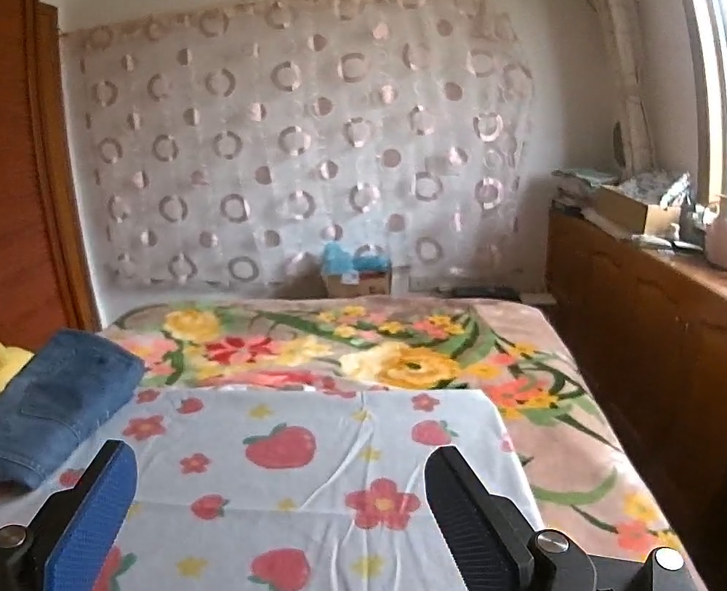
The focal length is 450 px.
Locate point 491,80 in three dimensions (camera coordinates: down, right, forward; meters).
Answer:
(-1.019, 0.646, 1.914)

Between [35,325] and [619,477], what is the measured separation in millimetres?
1543

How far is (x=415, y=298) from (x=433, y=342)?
1.121 ft

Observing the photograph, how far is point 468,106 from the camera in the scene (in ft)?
6.41

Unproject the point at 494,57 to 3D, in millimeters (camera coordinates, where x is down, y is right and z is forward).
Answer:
(-1131, 675, 1880)

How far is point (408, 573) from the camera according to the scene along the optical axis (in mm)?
307

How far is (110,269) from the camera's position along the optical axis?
216.5 centimetres

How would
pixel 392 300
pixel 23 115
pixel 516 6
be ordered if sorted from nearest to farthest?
pixel 23 115, pixel 392 300, pixel 516 6

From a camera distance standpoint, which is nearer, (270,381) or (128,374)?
(128,374)

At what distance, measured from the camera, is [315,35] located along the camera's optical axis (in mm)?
1838

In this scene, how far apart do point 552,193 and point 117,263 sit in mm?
2325

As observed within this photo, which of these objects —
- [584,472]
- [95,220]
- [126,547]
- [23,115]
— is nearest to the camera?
[126,547]

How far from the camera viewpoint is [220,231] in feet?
7.00

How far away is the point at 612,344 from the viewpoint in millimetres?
1611

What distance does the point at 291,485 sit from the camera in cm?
40.4

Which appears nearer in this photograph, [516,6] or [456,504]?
[456,504]

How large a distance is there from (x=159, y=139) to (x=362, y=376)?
161.3 centimetres

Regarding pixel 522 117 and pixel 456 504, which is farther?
pixel 522 117

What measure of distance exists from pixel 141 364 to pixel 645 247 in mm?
1624

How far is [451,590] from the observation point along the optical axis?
290 mm

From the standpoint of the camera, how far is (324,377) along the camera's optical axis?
3.660 feet

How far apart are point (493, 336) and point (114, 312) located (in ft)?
6.61

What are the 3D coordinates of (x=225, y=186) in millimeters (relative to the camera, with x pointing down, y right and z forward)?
(-538, -651, 2057)
